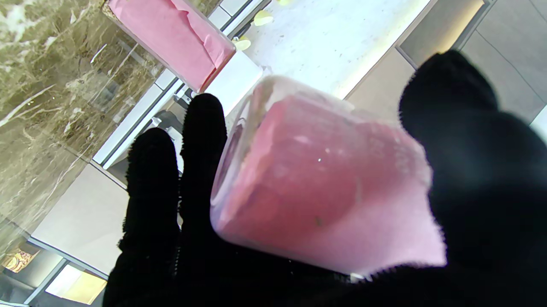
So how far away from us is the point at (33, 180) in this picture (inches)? About 12.8 inches from the camera.
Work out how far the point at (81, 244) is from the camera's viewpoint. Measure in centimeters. Roughly 59.2 centimeters.
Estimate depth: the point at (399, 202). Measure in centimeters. 8.4 centimeters, roughly.
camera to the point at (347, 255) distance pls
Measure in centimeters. Somewhere near 8.8 centimeters.
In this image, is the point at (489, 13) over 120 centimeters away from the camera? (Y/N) N.
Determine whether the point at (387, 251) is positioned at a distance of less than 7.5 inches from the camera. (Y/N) Y.
